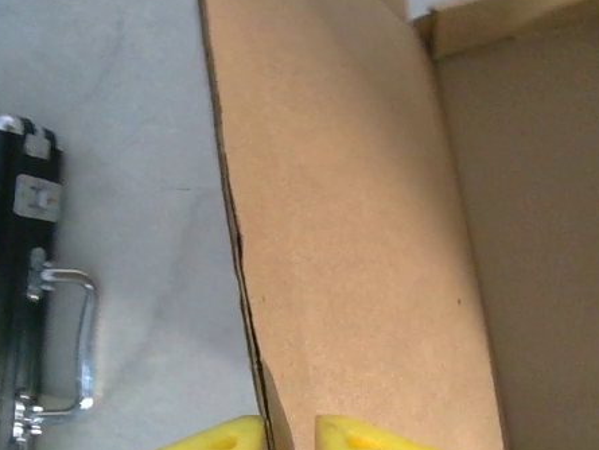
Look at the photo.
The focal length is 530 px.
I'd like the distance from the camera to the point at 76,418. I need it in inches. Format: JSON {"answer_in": 14.1}
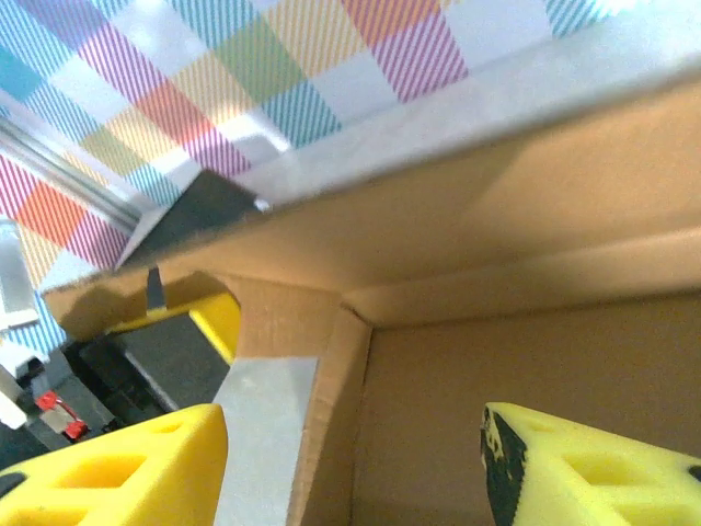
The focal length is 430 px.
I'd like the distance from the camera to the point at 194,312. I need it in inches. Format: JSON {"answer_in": 7.9}
